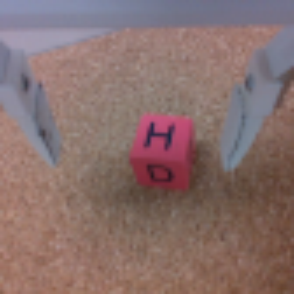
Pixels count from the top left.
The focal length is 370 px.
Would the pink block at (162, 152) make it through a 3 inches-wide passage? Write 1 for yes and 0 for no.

1

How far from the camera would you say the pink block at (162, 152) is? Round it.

roughly 9 inches

